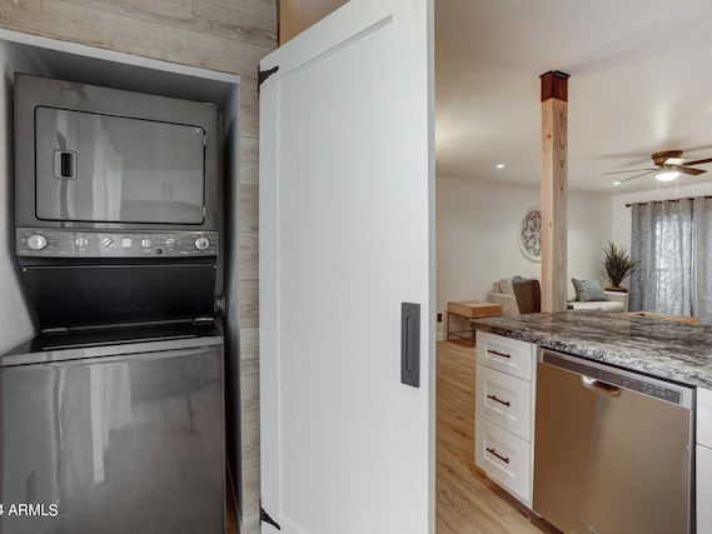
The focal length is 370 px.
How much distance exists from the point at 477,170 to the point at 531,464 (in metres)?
4.35

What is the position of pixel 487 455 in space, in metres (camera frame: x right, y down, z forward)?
(0.71, 1.02, 1.95)

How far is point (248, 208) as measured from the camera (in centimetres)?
153

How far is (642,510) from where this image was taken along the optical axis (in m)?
1.24

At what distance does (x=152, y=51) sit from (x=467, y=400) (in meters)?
3.13

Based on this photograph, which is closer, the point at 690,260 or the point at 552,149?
the point at 552,149

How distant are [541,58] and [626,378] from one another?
6.44 feet

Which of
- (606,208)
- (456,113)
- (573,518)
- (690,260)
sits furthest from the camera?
(606,208)

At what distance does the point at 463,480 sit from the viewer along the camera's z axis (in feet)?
6.70

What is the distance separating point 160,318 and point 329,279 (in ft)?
2.92

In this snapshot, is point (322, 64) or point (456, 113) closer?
point (322, 64)

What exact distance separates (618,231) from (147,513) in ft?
27.4

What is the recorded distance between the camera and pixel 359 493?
114 centimetres

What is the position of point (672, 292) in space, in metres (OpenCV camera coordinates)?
(5.15, 0.41, 5.77)

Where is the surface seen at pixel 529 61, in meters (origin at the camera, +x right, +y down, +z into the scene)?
(1.11, -1.30, 2.29)

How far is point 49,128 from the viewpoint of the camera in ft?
4.18

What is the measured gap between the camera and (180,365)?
1.37 meters

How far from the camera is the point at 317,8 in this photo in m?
1.79

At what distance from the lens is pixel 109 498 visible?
129 centimetres

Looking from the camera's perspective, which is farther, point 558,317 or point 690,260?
point 690,260

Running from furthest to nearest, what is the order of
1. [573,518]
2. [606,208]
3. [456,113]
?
[606,208] > [456,113] > [573,518]

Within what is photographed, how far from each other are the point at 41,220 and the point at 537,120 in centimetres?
358

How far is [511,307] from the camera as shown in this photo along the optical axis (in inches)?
211
